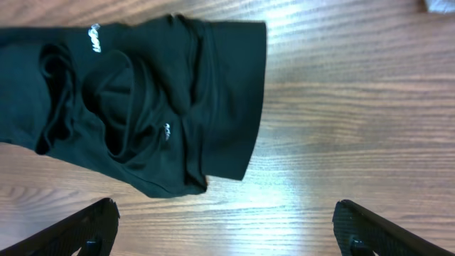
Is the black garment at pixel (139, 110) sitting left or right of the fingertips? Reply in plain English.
Measured against the claw, the black garment lies left.
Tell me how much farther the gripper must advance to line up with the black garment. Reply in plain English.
The approach depth from the fingertips to the black garment is about 15.4 centimeters.
